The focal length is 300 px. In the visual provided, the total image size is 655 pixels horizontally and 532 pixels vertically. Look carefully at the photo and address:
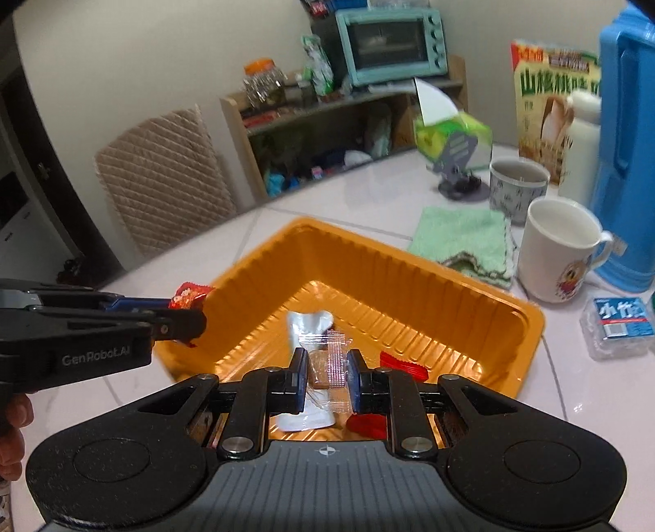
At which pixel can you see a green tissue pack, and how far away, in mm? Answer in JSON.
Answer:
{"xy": [432, 138], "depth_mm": 482}

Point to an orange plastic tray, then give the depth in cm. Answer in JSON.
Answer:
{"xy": [528, 323], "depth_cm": 18.5}

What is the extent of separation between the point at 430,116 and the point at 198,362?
51.0cm

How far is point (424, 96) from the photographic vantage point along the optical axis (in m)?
0.453

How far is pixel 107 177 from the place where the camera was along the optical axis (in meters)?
0.819

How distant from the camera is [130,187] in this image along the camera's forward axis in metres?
0.879

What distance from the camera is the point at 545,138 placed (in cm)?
35.9

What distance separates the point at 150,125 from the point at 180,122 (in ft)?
0.357

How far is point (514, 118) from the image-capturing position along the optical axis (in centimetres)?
84.2

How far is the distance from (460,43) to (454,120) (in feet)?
2.745

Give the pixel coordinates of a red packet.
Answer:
[403, 364]

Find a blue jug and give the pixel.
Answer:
[626, 163]

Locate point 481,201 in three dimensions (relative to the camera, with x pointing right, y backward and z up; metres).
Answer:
(0.234, -0.414, 0.125)

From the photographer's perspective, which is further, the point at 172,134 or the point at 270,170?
the point at 270,170

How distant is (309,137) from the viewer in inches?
49.06

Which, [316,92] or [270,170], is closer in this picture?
[316,92]

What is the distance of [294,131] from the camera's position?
1.210 metres

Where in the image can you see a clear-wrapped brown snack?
(328, 360)

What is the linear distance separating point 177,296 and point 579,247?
0.326m

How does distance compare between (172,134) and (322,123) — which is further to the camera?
(322,123)

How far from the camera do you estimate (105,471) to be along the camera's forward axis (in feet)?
0.126

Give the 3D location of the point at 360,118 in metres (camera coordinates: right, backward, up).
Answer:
(0.146, -1.236, 0.742)

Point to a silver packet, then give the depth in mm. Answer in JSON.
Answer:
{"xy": [309, 323], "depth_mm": 278}
